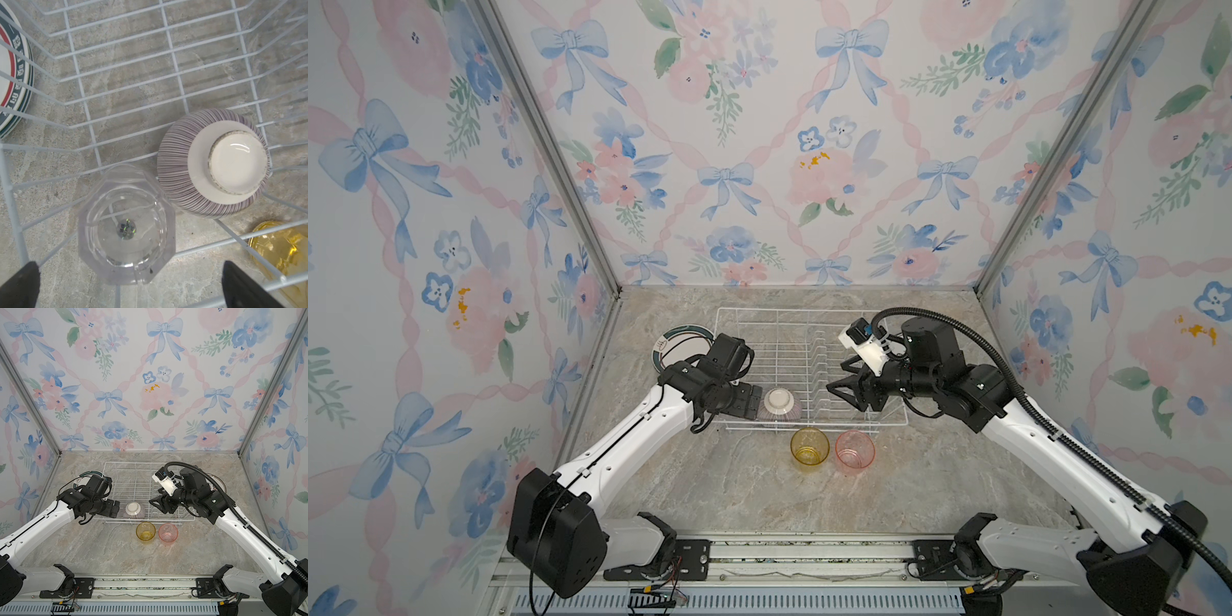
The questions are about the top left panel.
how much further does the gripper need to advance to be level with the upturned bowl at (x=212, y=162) 7.2 centimetres.
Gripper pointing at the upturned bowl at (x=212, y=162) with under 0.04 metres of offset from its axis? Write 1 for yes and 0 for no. 0
